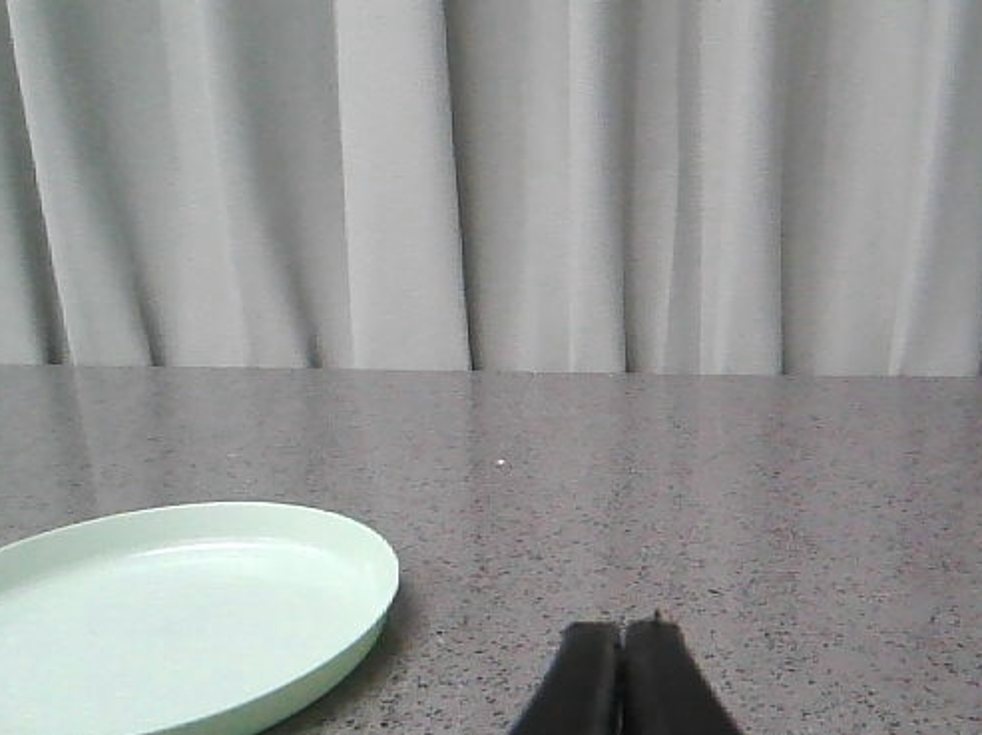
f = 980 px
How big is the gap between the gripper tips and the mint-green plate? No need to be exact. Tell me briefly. 0.31m away.
